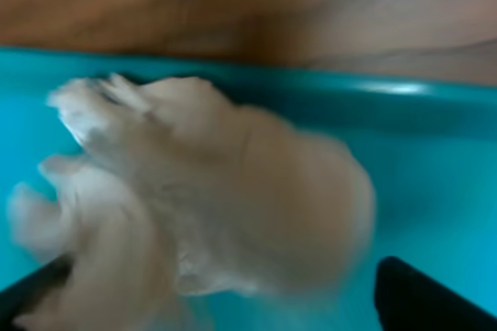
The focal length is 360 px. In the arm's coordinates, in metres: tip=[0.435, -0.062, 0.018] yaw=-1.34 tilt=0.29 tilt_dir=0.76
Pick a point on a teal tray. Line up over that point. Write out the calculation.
Teal tray: pixel (468, 151)
Going straight down, the gripper lands at: (232, 264)
Gap right in the picture ≈ 0.065 m
Gap up in the picture ≈ 0.031 m
Picture right, in the arm's axes = (cos(yaw), sin(yaw)) = (cos(-1.34), sin(-1.34)) = (0.229, -0.973)
Picture up, in the arm's axes = (-sin(yaw), cos(yaw)) = (0.973, 0.229)
Move = gap right × picture right + gap up × picture up = 0.065 × (0.229, -0.973) + 0.031 × (0.973, 0.229) = (0.045, -0.056) m
New position = tip + move = (0.435, -0.062) + (0.045, -0.056) = (0.480, -0.118) m
Length of the move = √(0.045² + (-0.056)²) = 0.072 m
Lined up before moving (within 0.02 m)? 0.072 ≥ 0.02, so no
